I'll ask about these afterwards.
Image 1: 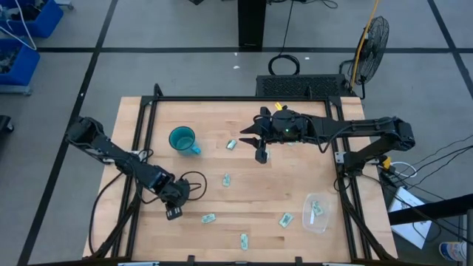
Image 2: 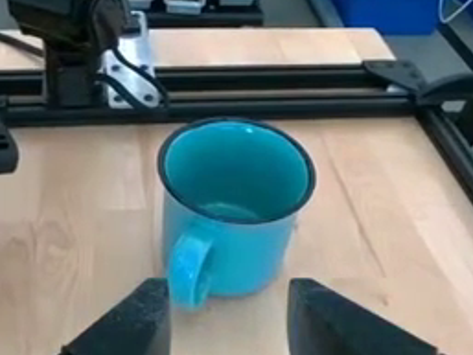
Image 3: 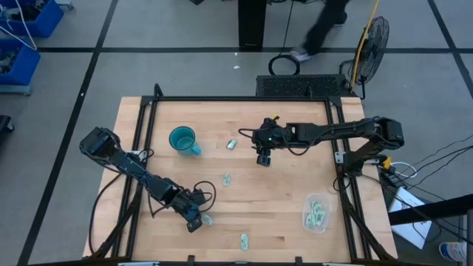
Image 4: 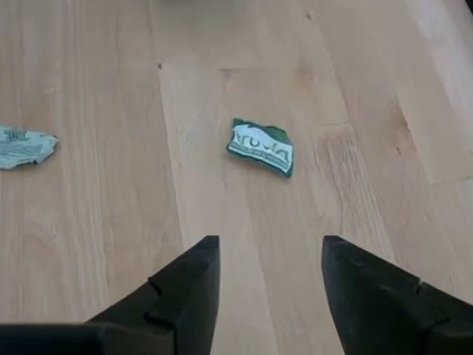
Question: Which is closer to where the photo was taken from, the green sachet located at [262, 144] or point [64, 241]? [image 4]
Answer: point [64, 241]

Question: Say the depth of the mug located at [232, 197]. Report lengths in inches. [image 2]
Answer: 19.2

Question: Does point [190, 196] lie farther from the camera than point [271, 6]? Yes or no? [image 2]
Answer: No.

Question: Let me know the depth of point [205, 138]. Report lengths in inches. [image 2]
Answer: 18.0

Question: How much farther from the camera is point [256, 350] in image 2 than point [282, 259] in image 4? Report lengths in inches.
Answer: 7.5

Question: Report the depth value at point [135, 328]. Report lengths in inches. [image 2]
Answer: 3.2

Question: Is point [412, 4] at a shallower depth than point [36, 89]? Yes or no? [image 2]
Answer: No.

